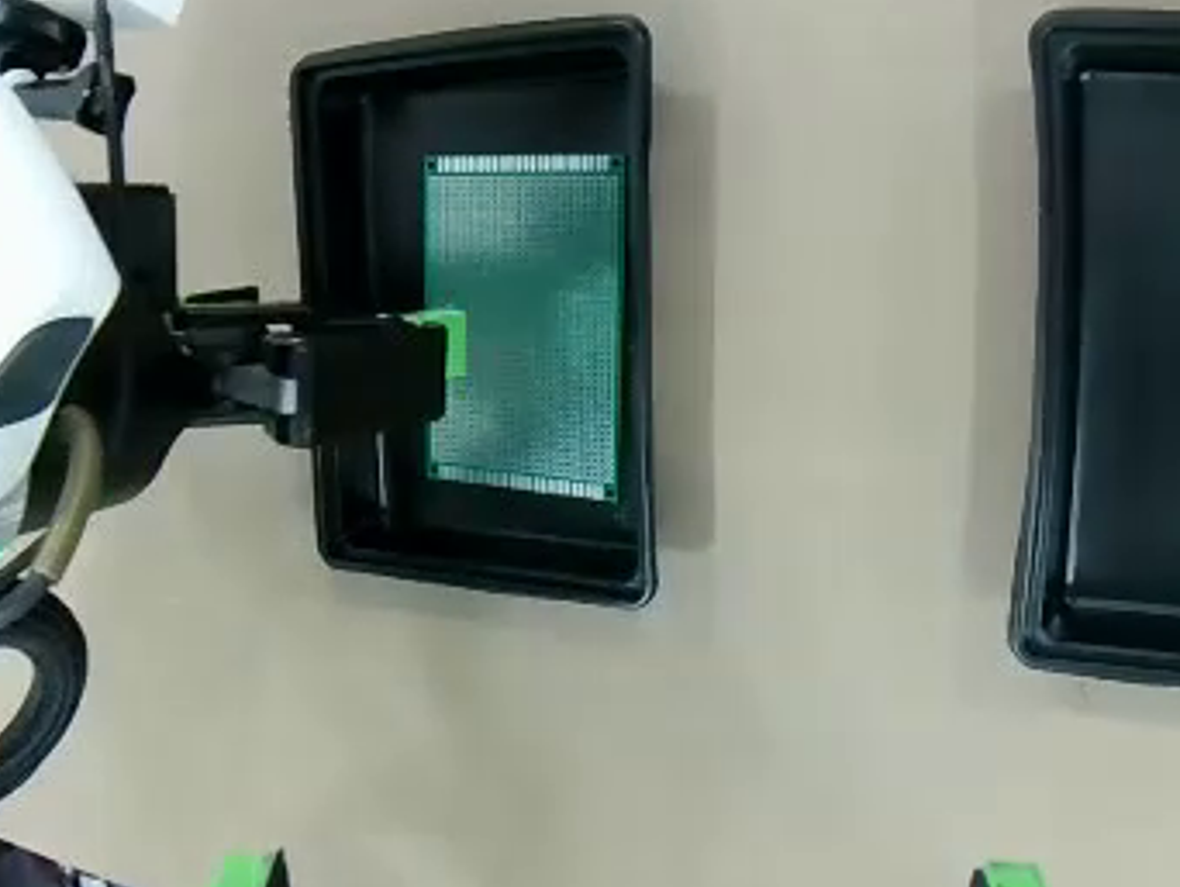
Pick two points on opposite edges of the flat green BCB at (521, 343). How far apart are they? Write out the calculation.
True size: about 12.0 cm
Edges: (519, 490), (525, 155)
Size in pixels = sqrt((525 - 519)^2 + (490 - 155)^2) = 335 px
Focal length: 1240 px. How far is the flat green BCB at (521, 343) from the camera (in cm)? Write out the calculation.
Distance = focal length * true size / size in pixels = 1240 * 12.0 / 335 = 44.4 cm
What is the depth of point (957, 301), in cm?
36.6
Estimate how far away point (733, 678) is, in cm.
43.1
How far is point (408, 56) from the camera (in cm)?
39.3
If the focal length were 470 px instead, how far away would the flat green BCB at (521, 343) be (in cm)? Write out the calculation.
Distance = focal length * true size / size in pixels = 470 * 12.0 / 335 = 16.8 cm
